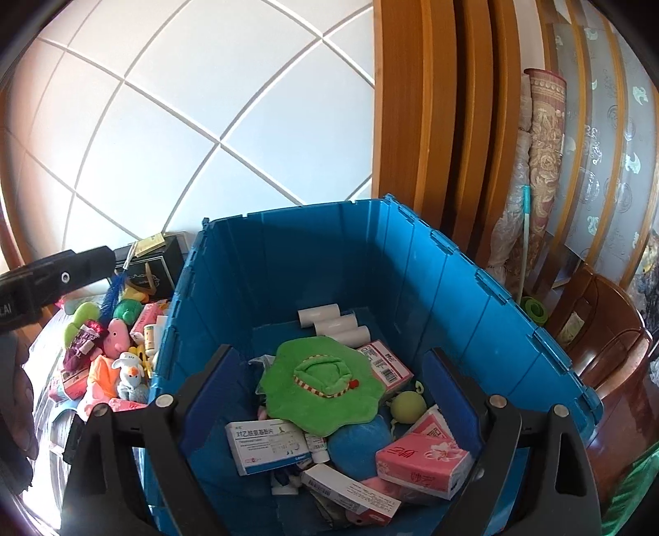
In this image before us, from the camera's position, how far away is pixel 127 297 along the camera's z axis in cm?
55.6

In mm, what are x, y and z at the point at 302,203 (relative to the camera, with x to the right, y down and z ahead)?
(-83, -220, 714)

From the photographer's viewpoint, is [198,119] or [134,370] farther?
[198,119]

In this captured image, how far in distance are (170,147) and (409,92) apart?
64.7 centimetres

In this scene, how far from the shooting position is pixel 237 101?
0.514m

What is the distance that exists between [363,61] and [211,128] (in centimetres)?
45.0

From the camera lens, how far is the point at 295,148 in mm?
621

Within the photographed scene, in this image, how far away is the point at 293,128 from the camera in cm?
58.6

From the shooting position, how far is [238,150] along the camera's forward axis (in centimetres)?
59.4

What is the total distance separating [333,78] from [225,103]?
0.962 ft

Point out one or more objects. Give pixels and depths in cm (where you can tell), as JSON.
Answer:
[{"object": "blue ball", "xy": [358, 445]}, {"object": "wooden chair", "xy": [610, 351]}, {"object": "pink pig", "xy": [118, 334], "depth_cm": 45.3}, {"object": "green plush hat", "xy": [321, 384]}, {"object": "blue plastic crate", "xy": [453, 297]}]

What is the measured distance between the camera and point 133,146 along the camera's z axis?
1.634 ft

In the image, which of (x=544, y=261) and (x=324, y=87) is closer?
(x=324, y=87)

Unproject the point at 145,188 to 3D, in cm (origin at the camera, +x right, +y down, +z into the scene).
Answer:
(-56.4, -27.5, 58.1)

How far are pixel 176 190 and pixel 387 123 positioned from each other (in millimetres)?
608

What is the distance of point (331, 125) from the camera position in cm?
59.6

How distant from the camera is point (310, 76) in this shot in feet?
1.656

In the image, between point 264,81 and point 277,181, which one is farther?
point 277,181
